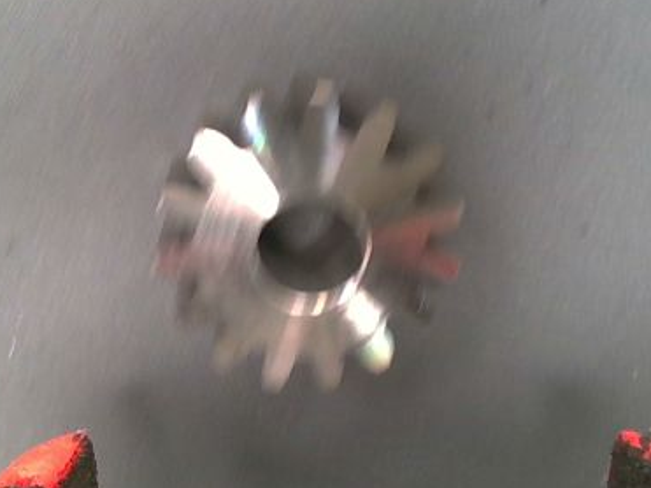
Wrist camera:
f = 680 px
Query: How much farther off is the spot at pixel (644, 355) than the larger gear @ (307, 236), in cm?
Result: 3.7 centimeters
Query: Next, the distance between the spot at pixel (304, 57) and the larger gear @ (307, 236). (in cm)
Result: 3.0 centimeters
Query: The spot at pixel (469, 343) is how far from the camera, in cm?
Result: 13.0 centimeters
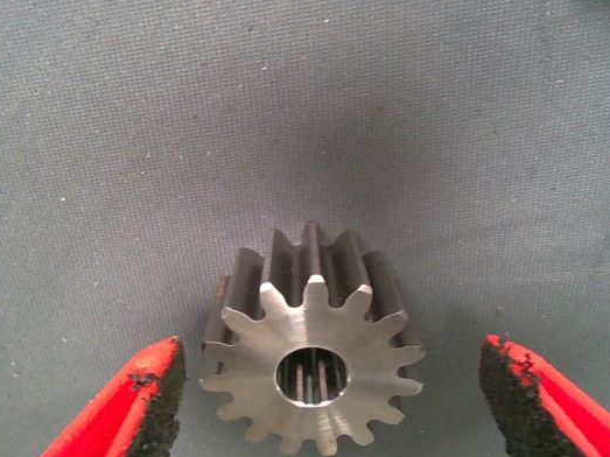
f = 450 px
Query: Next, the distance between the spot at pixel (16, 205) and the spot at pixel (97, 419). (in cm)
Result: 7.1 centimeters
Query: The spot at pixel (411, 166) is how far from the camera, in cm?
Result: 11.0 centimeters
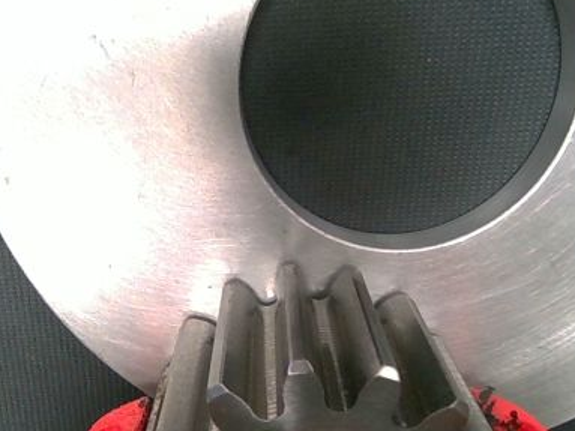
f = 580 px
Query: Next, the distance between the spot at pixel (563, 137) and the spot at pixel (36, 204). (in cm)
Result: 8.2 centimeters
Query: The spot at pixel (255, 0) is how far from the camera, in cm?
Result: 8.2 centimeters
